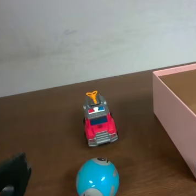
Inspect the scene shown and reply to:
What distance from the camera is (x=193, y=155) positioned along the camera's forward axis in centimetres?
24.3

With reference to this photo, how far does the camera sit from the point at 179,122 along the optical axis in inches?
10.69

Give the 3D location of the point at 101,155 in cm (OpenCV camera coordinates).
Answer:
(0.6, 10.7, 32.7)

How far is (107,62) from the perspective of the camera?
0.611m

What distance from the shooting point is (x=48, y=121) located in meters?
0.461

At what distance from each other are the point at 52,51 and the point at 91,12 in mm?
174

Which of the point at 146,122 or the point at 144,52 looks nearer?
the point at 146,122

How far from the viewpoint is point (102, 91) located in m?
0.547

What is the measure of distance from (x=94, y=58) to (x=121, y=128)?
1.000 feet

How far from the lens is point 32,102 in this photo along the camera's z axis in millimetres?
573

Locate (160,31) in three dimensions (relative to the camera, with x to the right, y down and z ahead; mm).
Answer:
(208, -221, 567)

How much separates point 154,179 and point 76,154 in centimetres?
15.0

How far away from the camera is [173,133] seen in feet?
0.996

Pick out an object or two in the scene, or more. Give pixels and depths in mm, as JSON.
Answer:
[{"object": "toy truck", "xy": [98, 125], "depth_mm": 337}, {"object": "blue ball", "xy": [97, 177], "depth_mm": 227}]

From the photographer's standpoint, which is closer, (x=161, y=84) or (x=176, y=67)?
(x=161, y=84)

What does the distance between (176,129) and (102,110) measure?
0.135m

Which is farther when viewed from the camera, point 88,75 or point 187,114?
point 88,75

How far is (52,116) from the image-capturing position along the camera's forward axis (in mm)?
478
